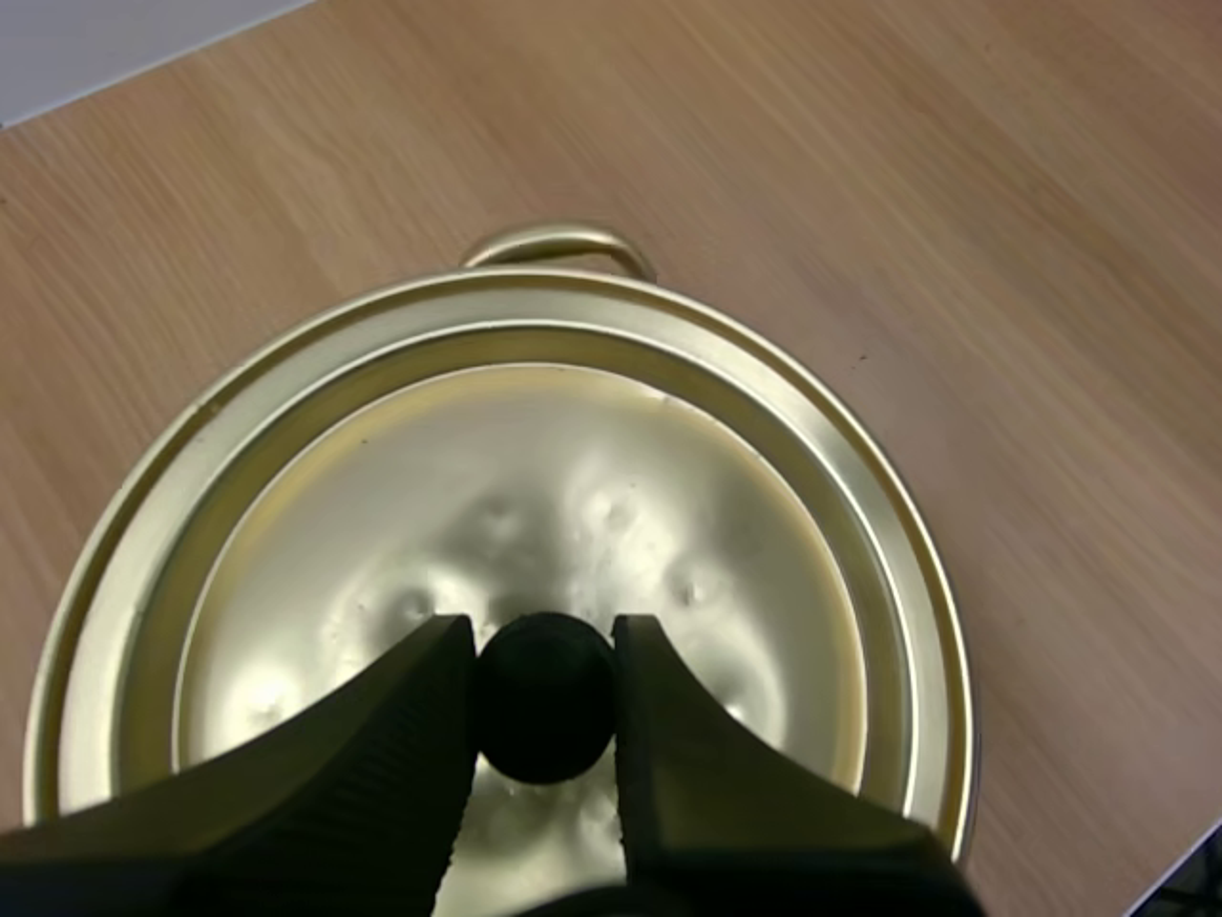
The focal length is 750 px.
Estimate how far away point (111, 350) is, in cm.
26.1
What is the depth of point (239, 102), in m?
0.30
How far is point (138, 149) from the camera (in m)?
0.29
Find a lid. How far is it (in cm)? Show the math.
Location: (489, 444)
Opposite edges: (106, 514), (932, 547)
Span in the image = sqrt((932 - 106)^2 + (547 - 514)^2) = 827 px
Physical span: about 17.1 cm
Distance = focal length * physical span / span in the image = 750 * 17.1 / 827 = 15.5 cm
